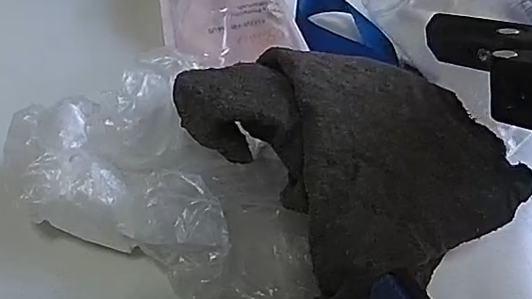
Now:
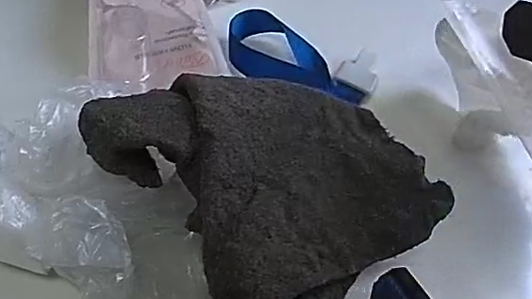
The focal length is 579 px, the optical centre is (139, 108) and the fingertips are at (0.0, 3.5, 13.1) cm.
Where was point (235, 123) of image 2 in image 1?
[334, 99]
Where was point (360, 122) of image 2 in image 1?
[444, 102]
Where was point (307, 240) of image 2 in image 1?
[407, 219]
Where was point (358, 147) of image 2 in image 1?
[445, 127]
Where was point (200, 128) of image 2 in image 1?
[300, 102]
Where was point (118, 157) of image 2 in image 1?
[217, 130]
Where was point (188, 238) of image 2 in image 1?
[275, 215]
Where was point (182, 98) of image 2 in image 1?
[275, 72]
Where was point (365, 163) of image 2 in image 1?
[452, 143]
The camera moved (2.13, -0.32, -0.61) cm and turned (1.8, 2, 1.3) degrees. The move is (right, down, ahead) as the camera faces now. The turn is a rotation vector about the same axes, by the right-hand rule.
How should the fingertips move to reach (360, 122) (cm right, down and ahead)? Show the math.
In image 1: (444, 102)
Lens distortion: too large to triangulate
Depth by eye ≈ 18.3 cm
Right of the camera ≈ 7.4 cm
Down from the camera ≈ 0.5 cm
From the fingertips = (right, down, depth) − fingertips = (7.4, 0.5, 18.3) − (0.0, 3.5, 13.1) = (7.4, -3.0, 5.2) cm
Between the fingers? no
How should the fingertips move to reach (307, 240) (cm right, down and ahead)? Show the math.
In image 1: (407, 219)
Lens distortion: too large to triangulate
Depth by eye ≈ 14.5 cm
Right of the camera ≈ 4.4 cm
Down from the camera ≈ 3.5 cm
From the fingertips = (right, down, depth) − fingertips = (4.4, 3.5, 14.5) − (0.0, 3.5, 13.1) = (4.4, 0.0, 1.4) cm
Between the fingers? maybe
